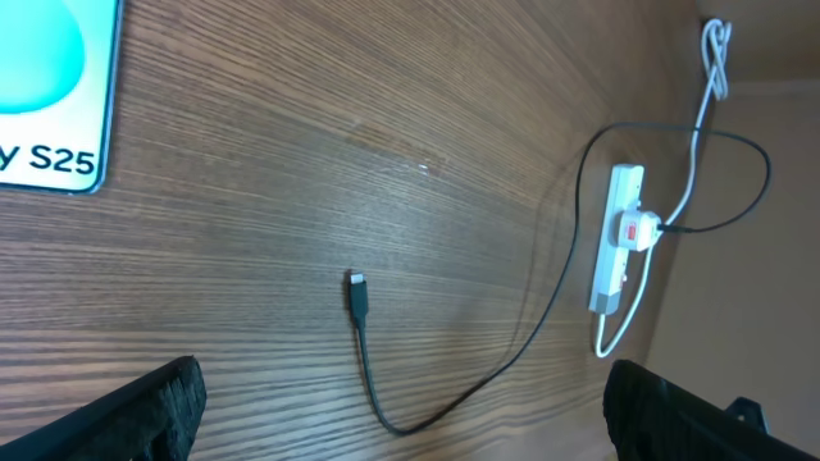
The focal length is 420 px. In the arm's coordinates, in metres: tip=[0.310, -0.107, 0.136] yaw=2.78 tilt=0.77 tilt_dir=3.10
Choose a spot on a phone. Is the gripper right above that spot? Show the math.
Phone: at (60, 32)
Going straight down, the gripper lands at: (196, 244)
Error right in the image ≈ -0.040 m
Error up in the image ≈ 0.090 m
Image right, in the arm's axes = (cos(yaw), sin(yaw)) = (cos(2.78), sin(2.78)) = (-0.935, 0.354)
Image up, in the arm's axes = (-sin(yaw), cos(yaw)) = (-0.354, -0.935)
Move = error right · image right + error up · image up = -0.040 · (-0.935, 0.354) + 0.090 · (-0.354, -0.935) = (0.006, -0.098) m
Target = tip + move = (0.310, -0.107) + (0.006, -0.098) = (0.316, -0.205) m
Length of the move = √(0.006² + (-0.098)²) = 0.098 m
Lined up (within 0.02 m)? 0.098 ≥ 0.02, so no
